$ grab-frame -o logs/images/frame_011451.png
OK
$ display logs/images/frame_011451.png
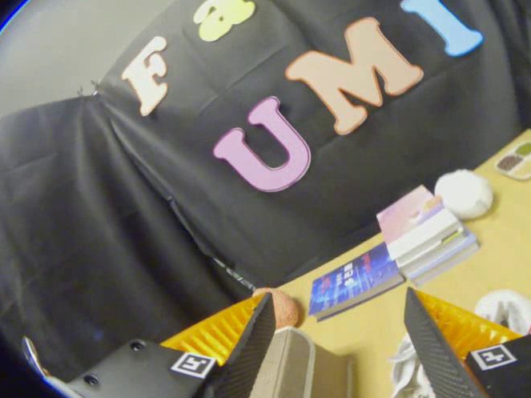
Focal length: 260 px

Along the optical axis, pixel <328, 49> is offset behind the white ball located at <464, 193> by 0.284 meters.
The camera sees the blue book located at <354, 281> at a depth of 0.618 meters.
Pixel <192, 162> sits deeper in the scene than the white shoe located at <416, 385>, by 0.820 meters.
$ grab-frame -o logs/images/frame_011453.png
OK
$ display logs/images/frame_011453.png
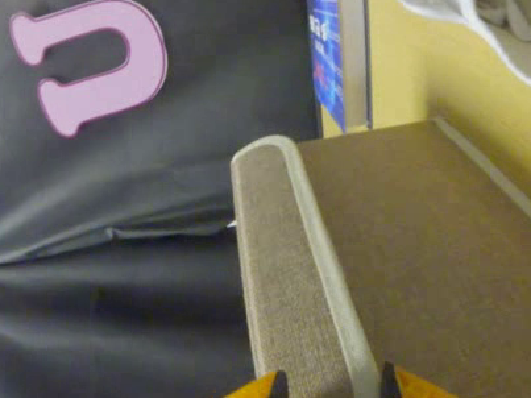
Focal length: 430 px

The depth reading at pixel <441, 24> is 0.299 meters.
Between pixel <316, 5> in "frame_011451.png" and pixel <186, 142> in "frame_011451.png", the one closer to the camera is pixel <316, 5> in "frame_011451.png".
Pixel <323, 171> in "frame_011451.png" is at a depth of 0.914 meters.
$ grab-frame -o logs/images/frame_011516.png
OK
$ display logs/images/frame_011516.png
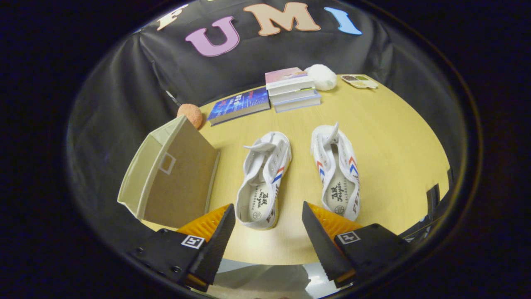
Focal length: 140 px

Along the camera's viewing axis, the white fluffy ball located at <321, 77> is 0.422 meters out.
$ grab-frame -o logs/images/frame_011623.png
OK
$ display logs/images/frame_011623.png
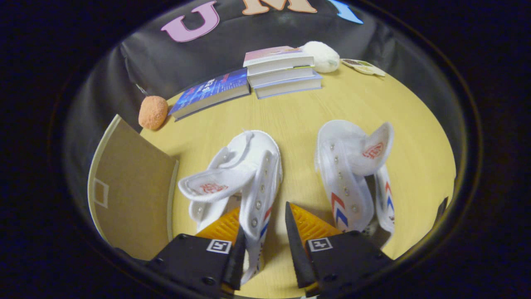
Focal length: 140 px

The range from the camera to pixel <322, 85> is 0.302 meters.
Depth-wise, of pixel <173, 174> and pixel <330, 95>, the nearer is pixel <173, 174>.
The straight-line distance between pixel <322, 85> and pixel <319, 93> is 0.053 meters.
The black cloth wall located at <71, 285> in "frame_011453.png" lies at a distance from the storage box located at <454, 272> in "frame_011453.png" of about 1.072 meters.
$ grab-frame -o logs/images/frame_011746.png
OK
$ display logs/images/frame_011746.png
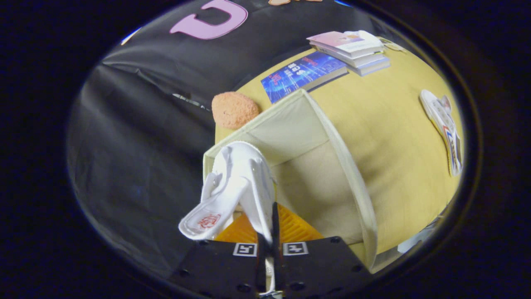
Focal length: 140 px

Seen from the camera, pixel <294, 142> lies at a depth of 0.250 meters.
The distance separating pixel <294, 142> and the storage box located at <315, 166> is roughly 0.082 meters.
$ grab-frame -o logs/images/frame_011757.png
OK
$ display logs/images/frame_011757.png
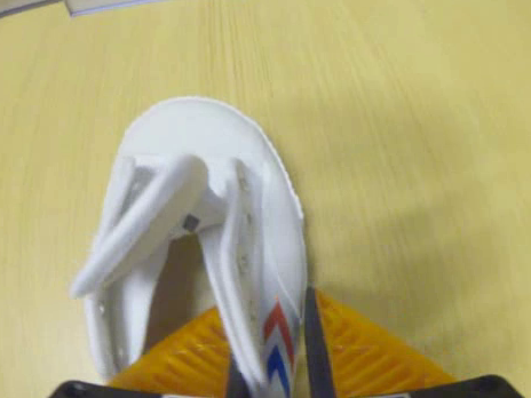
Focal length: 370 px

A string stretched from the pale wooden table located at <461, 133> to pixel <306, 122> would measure 0.106 meters.
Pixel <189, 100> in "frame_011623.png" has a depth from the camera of 0.339 meters.
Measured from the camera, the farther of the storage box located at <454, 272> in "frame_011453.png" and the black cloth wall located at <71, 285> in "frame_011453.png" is the black cloth wall.
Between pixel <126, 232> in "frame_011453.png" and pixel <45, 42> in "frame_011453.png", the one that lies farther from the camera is pixel <126, 232> in "frame_011453.png".
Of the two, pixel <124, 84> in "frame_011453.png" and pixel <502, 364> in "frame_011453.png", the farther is pixel <124, 84> in "frame_011453.png".
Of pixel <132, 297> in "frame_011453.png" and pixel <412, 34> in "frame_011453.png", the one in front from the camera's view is pixel <412, 34> in "frame_011453.png".
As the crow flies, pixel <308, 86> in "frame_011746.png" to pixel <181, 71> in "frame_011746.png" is 0.676 meters.
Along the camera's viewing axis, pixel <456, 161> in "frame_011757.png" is 0.216 meters out.
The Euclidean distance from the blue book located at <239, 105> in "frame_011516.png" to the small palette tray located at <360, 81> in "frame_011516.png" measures 0.598 meters.
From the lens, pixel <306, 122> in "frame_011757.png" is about 0.227 meters away.
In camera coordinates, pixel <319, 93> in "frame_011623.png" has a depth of 0.282 meters.
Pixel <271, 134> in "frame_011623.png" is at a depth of 0.234 meters.
